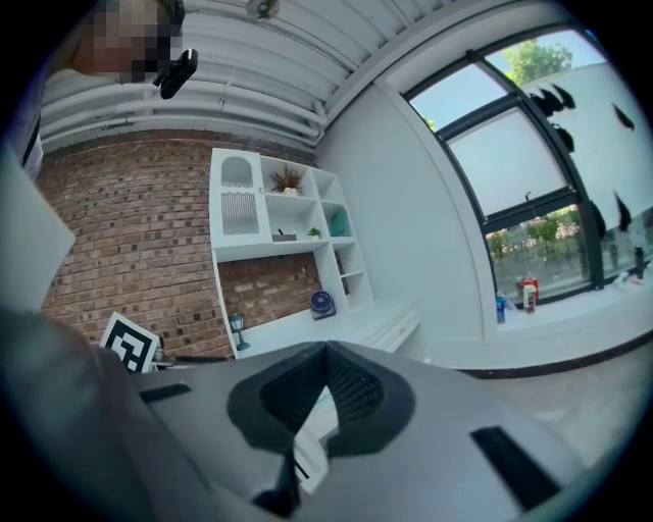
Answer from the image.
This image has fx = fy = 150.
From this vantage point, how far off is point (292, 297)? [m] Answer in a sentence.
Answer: Along the camera's viewing axis, point (292, 297) is 1.101 meters out.
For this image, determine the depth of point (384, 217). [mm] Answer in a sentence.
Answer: Looking through the camera, point (384, 217) is about 1130 millimeters away.
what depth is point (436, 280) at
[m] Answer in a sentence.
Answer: Relative to the camera, point (436, 280) sits at a depth of 0.914 meters.
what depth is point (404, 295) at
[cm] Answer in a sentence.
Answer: The estimated depth of point (404, 295) from the camera is 107.2 centimeters.
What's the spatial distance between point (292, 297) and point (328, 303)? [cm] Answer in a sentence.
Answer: Point (292, 297) and point (328, 303) sit about 27.8 centimeters from each other.
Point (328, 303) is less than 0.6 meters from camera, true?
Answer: No
